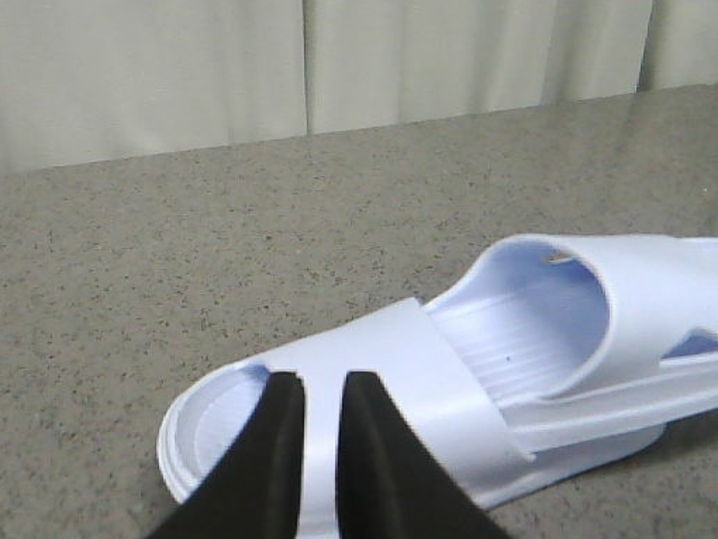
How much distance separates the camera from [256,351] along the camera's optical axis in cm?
37.2

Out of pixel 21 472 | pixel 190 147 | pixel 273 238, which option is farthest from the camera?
pixel 190 147

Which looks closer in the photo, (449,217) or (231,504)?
(231,504)

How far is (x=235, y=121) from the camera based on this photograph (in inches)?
22.87

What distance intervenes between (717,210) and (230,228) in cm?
36.9

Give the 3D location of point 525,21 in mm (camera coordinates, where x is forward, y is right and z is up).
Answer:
(647, 156, 232)

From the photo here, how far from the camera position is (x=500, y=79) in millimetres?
677

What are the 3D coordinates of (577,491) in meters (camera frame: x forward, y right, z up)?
(0.313, 0.094, -0.095)

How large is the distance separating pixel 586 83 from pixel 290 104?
331 mm

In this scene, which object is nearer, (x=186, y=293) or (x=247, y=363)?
(x=247, y=363)

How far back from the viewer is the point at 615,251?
30.1cm

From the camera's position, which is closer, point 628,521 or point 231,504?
point 231,504

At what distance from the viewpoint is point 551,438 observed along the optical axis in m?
0.275

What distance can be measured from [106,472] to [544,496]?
0.188 metres

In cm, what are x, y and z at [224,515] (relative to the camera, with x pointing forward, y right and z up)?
(7.3, -1.4, -2.5)

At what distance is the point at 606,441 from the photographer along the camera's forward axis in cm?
30.6

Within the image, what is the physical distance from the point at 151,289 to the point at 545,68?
471mm

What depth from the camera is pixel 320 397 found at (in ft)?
0.920

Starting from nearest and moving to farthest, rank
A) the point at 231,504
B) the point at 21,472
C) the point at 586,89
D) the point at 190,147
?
1. the point at 231,504
2. the point at 21,472
3. the point at 190,147
4. the point at 586,89

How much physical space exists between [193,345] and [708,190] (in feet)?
1.418

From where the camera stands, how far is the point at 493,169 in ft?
1.905

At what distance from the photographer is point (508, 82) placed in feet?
2.240

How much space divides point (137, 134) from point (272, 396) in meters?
0.495
